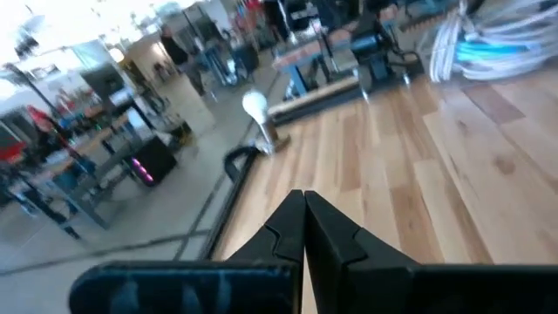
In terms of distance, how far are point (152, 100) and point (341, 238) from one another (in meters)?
4.437

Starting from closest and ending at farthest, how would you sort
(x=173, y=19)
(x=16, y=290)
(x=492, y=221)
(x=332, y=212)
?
(x=332, y=212) → (x=492, y=221) → (x=16, y=290) → (x=173, y=19)

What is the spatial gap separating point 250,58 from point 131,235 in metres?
3.133

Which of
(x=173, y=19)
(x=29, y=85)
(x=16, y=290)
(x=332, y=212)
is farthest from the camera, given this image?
(x=173, y=19)

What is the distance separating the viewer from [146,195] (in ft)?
10.341

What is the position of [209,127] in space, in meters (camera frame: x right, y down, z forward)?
(-1.051, -0.469, 4.165)

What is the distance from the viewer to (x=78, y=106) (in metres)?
3.355

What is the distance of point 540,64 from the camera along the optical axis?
1.604 ft

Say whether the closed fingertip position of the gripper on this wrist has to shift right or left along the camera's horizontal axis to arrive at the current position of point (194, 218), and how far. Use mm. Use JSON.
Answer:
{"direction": "left", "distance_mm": 717}

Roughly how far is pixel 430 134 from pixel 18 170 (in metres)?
3.571

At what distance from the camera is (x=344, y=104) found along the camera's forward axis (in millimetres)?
735

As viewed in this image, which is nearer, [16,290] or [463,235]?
[463,235]

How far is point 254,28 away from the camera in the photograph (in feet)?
14.304

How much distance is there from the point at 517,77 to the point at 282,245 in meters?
0.624

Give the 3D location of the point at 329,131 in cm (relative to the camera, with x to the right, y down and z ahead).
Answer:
(11.1, -6.6, 65.5)

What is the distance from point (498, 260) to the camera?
0.280 meters

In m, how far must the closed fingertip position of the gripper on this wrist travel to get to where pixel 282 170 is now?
0.501

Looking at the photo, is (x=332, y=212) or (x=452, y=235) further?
(x=452, y=235)

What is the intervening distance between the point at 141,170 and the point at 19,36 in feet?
6.948

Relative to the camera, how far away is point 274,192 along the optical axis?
556 mm

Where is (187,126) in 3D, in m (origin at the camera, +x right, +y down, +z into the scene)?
(-1.371, -0.494, 4.153)

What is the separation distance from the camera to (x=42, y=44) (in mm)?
3425

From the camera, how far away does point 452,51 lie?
1.889 feet

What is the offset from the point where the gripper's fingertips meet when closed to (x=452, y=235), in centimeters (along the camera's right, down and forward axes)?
(18.7, 6.8, 21.3)

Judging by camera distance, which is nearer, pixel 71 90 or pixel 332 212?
pixel 332 212

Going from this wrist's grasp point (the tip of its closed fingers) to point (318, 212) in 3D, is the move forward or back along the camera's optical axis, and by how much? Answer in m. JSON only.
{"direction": "back", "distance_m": 0.025}

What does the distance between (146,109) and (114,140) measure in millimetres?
704
